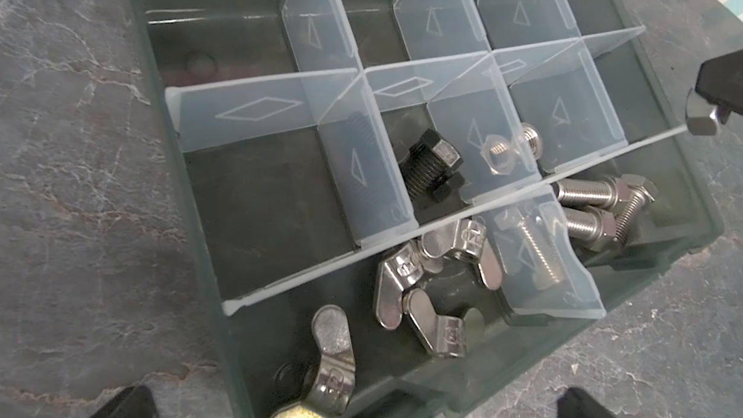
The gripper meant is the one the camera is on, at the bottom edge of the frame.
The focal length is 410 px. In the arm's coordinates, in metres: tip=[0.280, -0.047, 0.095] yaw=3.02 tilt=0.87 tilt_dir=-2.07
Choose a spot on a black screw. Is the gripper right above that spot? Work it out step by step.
Black screw: pixel (428, 171)
Where the gripper would land: (264, 378)
Gap right in the picture ~ 0.073 m
Gap up in the picture ~ 0.087 m
Picture right, in the arm's axes = (cos(yaw), sin(yaw)) = (cos(3.02), sin(3.02)) = (-0.993, 0.121)
Picture up, in the arm's axes = (-sin(yaw), cos(yaw)) = (-0.121, -0.993)
Move = gap right * picture right + gap up * picture up = 0.073 * (-0.993, 0.121) + 0.087 * (-0.121, -0.993) = (-0.083, -0.078) m
Goal = tip + move = (0.280, -0.047) + (-0.083, -0.078) = (0.197, -0.125) m
Length of the move = sqrt((-0.083)**2 + (-0.078)**2) = 0.114 m
Lined up (within 0.02 m)? 0.114 >= 0.02, so no
